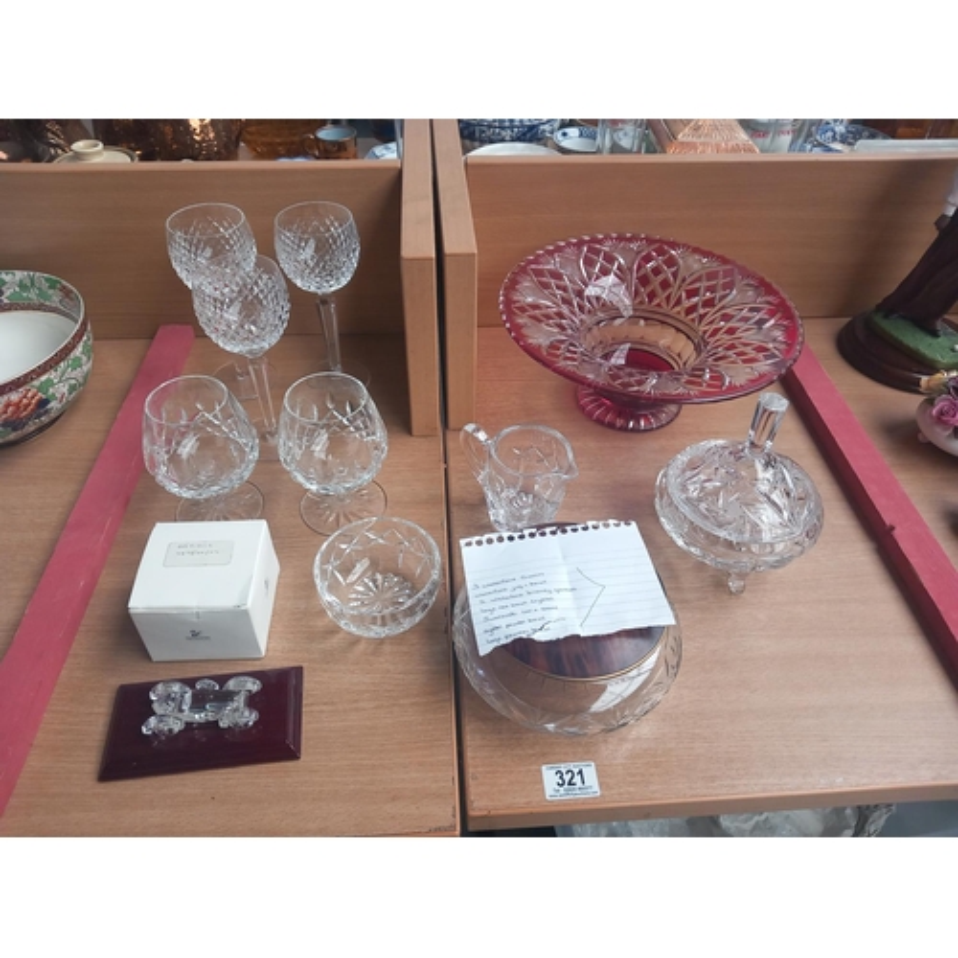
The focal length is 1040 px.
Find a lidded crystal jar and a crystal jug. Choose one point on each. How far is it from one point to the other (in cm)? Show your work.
Lidded crystal jar: pixel (740, 501), depth: about 85.5 cm
Crystal jug: pixel (520, 472), depth: about 88.1 cm
Difference in the image plane: about 18.3 cm
Depth difference = 88.1 - 85.5 = 2.6 cm
Total distance = sqrt(difference in the image plane^2 + depth difference^2) = sqrt(18.3^2 + 2.6^2) = 18.5 cm
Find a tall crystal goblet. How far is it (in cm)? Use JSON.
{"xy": [246, 322], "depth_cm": 91.5}
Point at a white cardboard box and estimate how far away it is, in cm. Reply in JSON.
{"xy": [205, 591], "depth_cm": 74.5}
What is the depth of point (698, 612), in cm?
81.3
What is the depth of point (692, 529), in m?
0.84
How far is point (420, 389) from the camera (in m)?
0.92
